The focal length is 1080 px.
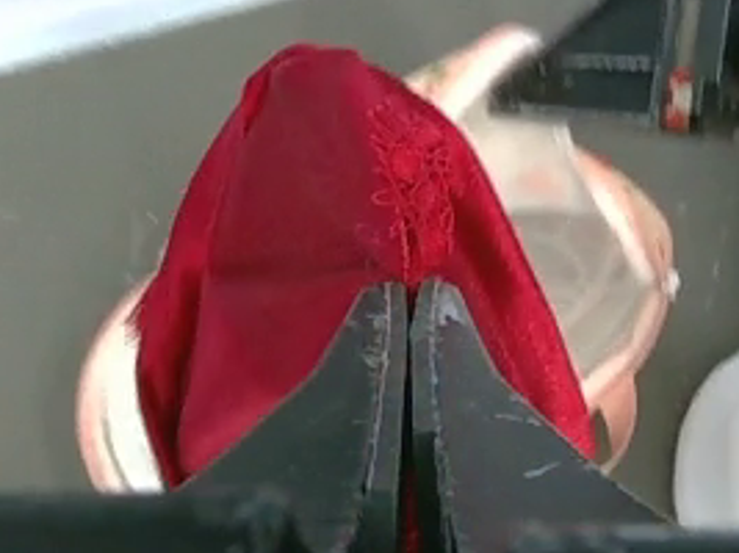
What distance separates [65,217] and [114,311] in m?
0.064

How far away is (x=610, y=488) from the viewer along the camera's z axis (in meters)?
0.076

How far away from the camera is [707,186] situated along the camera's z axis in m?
0.651

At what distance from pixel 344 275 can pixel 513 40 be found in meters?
0.295

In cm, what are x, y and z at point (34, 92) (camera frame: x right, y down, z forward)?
(-19.4, -10.7, 62.4)

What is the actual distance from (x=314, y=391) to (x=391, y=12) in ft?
1.989

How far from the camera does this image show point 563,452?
90mm

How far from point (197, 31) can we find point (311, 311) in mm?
532

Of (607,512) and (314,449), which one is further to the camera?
(314,449)

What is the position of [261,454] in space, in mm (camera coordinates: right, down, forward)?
(-9, 14, 90)

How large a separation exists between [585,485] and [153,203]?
539 millimetres

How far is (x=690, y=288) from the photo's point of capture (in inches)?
24.35

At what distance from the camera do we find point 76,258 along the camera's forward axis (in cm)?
58.1

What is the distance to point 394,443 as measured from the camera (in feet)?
0.305

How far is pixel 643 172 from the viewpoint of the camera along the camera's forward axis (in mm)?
651

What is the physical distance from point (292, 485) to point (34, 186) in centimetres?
54.8

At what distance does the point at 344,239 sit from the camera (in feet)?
0.511

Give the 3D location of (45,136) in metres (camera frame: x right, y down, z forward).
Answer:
(-0.183, -0.080, 0.613)

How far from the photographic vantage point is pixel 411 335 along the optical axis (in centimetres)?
12.4
